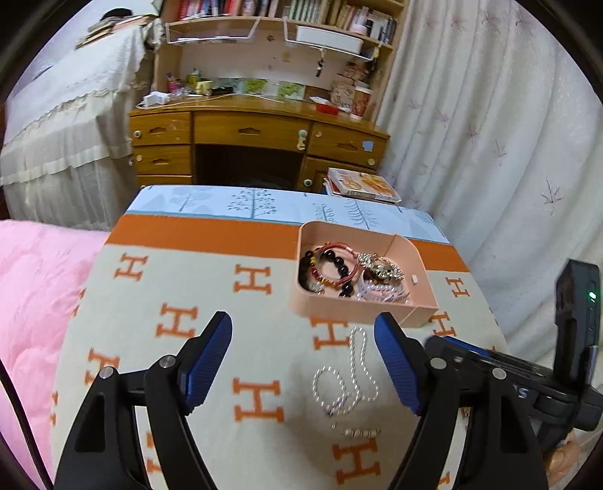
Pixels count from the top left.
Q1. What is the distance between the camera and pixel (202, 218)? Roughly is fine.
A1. 35 cm

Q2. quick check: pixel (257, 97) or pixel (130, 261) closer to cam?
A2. pixel (130, 261)

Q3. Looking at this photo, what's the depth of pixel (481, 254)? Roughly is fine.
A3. 42 cm

